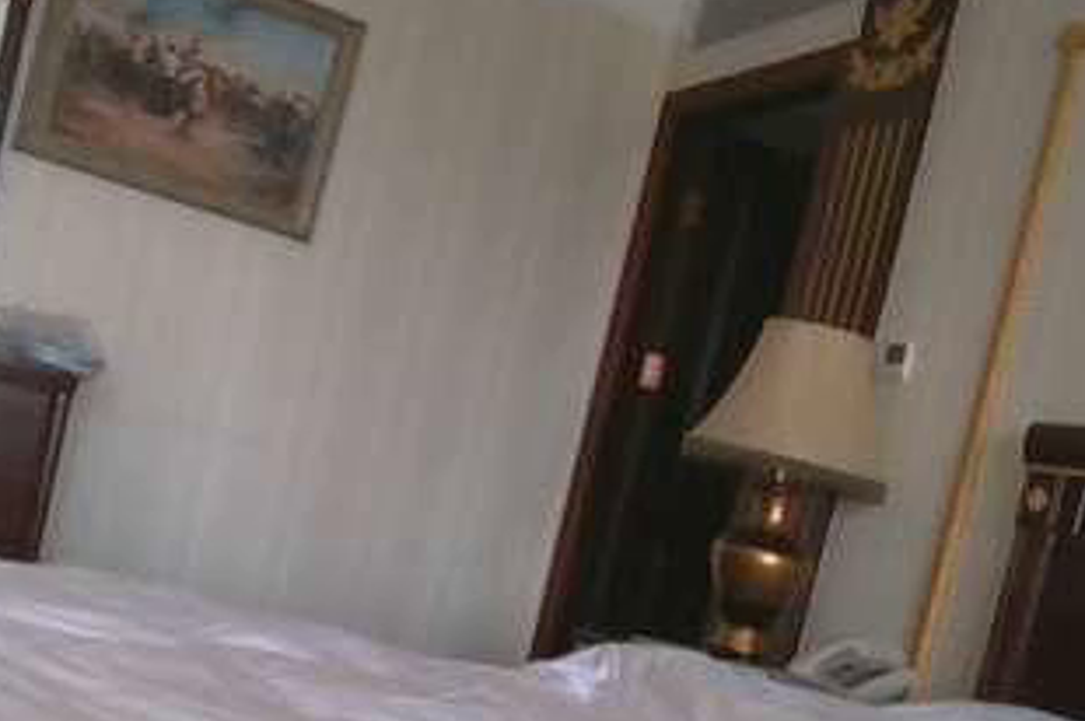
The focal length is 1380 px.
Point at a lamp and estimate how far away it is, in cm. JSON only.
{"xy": [796, 418], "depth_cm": 281.3}
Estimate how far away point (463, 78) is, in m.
3.919
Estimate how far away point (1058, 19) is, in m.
2.797
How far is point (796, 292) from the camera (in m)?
3.382
